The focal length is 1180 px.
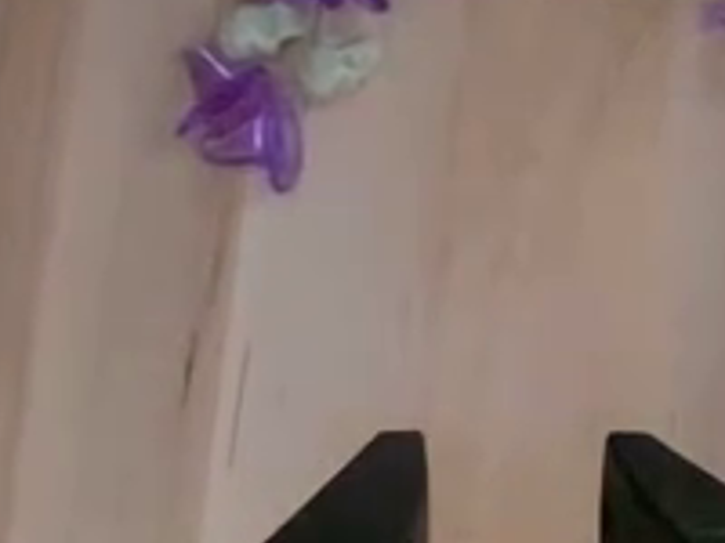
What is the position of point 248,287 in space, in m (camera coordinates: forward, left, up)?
(0.262, 0.025, -0.004)

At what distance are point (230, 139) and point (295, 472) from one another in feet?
0.245

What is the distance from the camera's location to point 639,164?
25.0cm

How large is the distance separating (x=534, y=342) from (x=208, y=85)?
0.092m

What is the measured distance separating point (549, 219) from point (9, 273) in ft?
0.402

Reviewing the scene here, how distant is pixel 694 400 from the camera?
243 millimetres

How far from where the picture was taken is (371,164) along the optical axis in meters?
0.260

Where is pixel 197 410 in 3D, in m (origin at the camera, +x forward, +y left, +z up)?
(0.261, 0.036, -0.031)

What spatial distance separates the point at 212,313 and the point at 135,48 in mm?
64

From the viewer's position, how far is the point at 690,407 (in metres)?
0.243

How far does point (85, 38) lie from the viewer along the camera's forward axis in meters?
0.275

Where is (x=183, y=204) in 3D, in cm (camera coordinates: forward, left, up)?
(26.7, 4.0, 1.5)

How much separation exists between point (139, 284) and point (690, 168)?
0.123 meters

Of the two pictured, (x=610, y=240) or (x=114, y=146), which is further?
(x=114, y=146)

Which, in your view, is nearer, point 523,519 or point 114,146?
point 523,519

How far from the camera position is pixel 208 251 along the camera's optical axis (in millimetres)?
264

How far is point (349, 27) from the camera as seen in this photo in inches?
10.37

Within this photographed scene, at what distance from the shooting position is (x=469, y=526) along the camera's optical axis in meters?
0.248

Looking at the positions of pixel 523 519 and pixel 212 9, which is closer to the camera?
pixel 523 519

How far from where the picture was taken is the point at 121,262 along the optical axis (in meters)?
0.268

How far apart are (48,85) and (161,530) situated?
0.105 m
